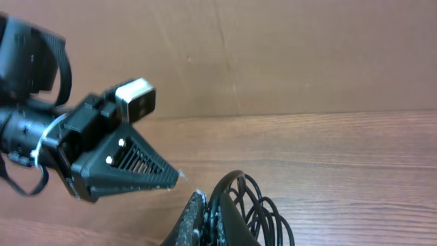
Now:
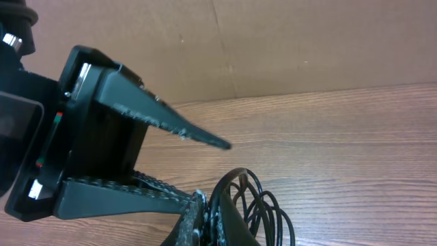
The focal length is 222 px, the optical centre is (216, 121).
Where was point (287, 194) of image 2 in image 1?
[285, 213]
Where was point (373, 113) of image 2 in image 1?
[371, 137]
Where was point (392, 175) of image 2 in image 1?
[389, 199]
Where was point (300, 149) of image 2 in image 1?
[299, 169]
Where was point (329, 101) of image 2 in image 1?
[328, 123]
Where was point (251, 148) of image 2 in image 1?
[251, 166]
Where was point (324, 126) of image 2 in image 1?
[323, 147]
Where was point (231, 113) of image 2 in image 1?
[233, 130]
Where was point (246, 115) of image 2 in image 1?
[248, 133]
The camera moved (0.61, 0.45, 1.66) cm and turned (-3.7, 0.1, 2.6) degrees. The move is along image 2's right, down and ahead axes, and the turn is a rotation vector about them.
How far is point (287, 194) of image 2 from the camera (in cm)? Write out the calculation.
Same point in image 1: (285, 213)
Lens distortion: small
Corrected for the turn = (285, 213) rotated by (3.7, -0.1, -2.6) degrees = (287, 193)
Shift in y = 193 − 194 = -1 px, too small to triangulate
Depth by eye ≈ 48.6 cm
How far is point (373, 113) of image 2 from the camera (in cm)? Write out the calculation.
Same point in image 1: (371, 137)
Lens distortion: small
Corrected for the turn = (371, 137) rotated by (3.7, -0.1, -2.6) degrees = (370, 116)
Shift in x = 370 − 373 = -3 px, too small to triangulate
Depth by eye ≈ 54.2 cm
